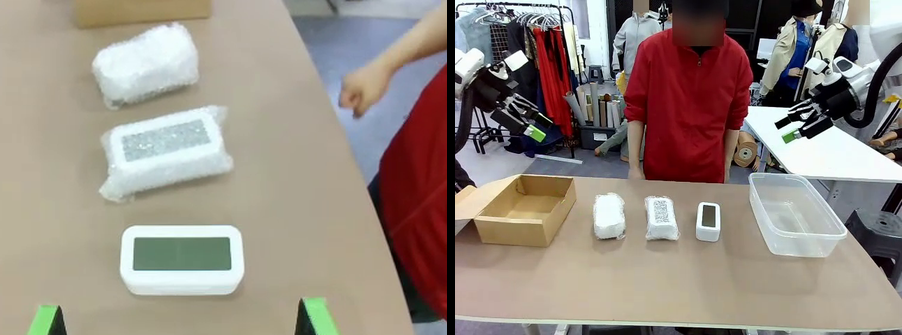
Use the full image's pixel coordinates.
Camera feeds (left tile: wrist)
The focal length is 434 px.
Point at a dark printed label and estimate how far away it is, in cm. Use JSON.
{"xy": [163, 151], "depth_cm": 53.5}
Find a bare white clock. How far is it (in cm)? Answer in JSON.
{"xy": [183, 259], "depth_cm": 47.3}
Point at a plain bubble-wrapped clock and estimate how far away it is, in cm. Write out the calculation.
Position in the image: (147, 62)
Opposite edges: (97, 81), (195, 48)
Size in the image = sqrt((195 - 97)^2 + (81 - 48)^2) = 103 px
Real size ≈ 15.2 cm
Depth = focal length * real size / size in the image = 434 * 15.2 / 103 = 64.0 cm
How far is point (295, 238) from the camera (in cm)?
53.4
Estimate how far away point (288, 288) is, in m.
0.502
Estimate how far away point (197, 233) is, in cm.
48.9
